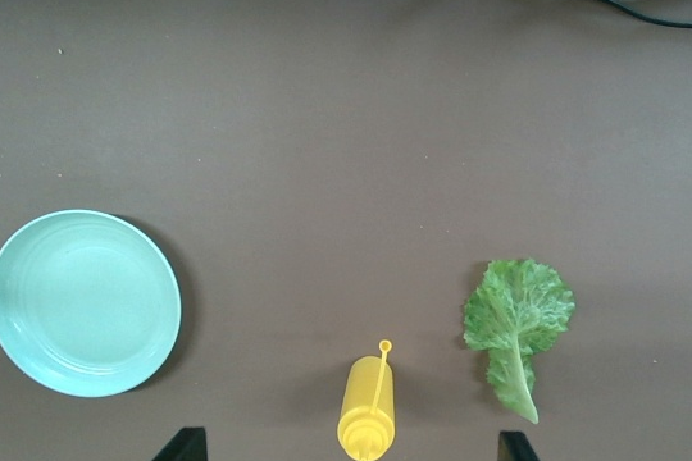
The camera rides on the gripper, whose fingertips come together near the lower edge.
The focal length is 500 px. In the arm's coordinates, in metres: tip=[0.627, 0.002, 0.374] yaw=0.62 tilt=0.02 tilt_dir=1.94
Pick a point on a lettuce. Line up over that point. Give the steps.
Lettuce: at (519, 310)
Where the gripper would land: (374, 285)
Error right in the picture ≈ 0.153 m
Error up in the picture ≈ -0.026 m
Picture right, in the arm's axes = (cos(yaw), sin(yaw)) = (cos(0.62), sin(0.62)) = (0.814, 0.581)
Picture up, in the arm's axes = (-sin(yaw), cos(yaw)) = (-0.581, 0.814)
Move = error right × picture right + error up × picture up = 0.153 × (0.814, 0.581) + (-0.026) × (-0.581, 0.814) = (0.140, 0.068) m
Target = tip + move = (0.627, 0.002) + (0.140, 0.068) = (0.767, 0.070) m
Length of the move = √(0.140² + 0.068²) = 0.156 m
Lined up to begin with (within 0.02 m)? 0.156 ≥ 0.02, so no
